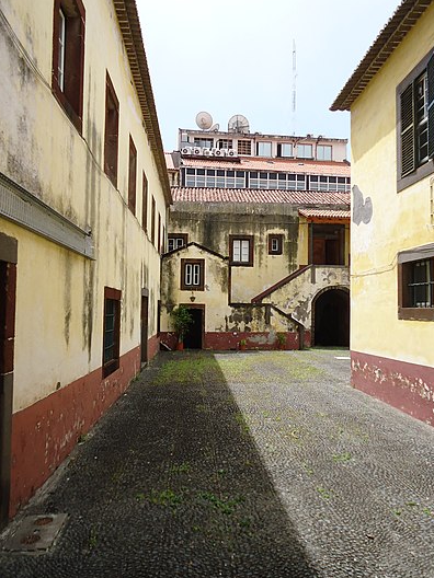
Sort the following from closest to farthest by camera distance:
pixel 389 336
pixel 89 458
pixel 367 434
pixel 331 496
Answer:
1. pixel 331 496
2. pixel 89 458
3. pixel 367 434
4. pixel 389 336

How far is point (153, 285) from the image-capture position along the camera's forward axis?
56.1ft

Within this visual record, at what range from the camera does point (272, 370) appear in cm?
1387

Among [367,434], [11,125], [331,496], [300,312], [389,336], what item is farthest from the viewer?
[300,312]

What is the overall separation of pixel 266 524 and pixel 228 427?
3212 mm

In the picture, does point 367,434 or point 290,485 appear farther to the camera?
point 367,434

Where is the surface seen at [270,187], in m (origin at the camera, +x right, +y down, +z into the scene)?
(3.85, -7.37, 34.38)

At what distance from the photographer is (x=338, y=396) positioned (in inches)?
390

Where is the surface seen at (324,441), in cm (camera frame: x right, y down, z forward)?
(149, 211, 653)

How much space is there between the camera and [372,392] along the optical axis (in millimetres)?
9831

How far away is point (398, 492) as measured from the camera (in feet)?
15.7

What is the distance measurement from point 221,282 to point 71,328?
15390mm

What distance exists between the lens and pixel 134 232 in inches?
437

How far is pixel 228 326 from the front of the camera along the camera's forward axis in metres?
20.5

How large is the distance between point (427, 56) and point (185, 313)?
14.5 meters

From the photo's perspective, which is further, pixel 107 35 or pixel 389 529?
pixel 107 35

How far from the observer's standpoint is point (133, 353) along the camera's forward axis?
11161mm

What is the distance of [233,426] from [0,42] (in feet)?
18.9

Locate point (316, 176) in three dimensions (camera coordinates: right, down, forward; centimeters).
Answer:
(737, -836, 3523)

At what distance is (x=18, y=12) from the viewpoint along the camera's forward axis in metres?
3.88

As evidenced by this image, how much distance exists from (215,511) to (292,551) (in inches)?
34.8

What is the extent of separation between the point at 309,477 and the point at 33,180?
4.13 meters

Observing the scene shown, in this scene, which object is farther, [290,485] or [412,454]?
[412,454]
